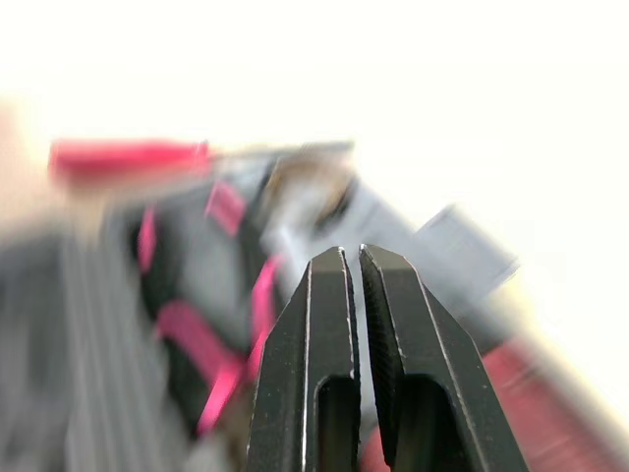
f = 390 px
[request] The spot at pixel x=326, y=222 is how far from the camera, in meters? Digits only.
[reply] 0.179
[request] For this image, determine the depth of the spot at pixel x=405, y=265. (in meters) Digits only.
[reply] 0.078
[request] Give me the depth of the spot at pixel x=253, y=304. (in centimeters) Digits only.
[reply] 15.2
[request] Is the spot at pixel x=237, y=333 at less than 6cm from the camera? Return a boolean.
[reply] false
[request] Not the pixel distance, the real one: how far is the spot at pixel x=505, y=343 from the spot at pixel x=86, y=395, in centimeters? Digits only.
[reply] 14.4
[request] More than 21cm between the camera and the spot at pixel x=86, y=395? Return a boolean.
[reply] false
